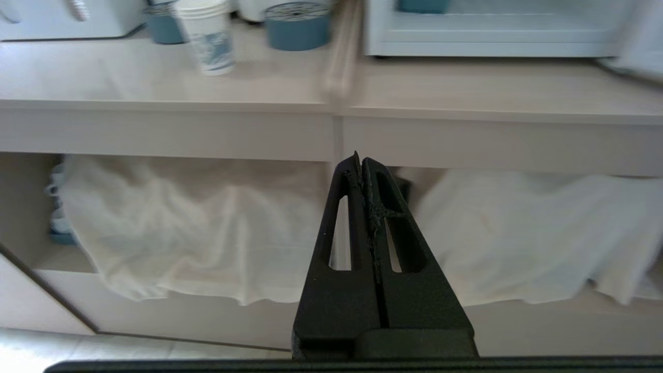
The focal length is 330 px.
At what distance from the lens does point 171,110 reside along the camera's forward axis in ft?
1.58

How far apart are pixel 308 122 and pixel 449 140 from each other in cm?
19.6

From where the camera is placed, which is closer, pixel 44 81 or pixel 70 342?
pixel 44 81

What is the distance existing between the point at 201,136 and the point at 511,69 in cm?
47.6

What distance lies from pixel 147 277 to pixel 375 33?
0.77 m

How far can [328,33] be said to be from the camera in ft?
1.97

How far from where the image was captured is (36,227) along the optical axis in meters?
0.88

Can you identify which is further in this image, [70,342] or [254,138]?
[70,342]

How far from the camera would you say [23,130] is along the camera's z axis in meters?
0.54

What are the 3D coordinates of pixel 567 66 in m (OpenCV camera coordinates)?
(0.354, -0.182, 0.507)

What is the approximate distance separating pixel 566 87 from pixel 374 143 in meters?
0.28

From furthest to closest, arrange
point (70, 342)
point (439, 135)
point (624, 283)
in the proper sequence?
point (70, 342) → point (624, 283) → point (439, 135)

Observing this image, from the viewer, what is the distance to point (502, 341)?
0.86 m

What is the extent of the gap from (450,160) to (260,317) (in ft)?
2.24

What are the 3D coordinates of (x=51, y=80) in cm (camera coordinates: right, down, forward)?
(-45.4, -17.3, 54.4)

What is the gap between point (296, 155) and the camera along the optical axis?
0.52 metres

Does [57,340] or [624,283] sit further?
[57,340]

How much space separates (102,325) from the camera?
107.4 centimetres

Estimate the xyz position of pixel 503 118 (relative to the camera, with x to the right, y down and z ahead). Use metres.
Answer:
(0.217, -0.087, 0.431)

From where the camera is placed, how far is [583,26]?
0.48 metres

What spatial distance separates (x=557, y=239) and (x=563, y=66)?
353 mm

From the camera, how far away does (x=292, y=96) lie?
0.47 m

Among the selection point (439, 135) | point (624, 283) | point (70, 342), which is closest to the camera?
point (439, 135)
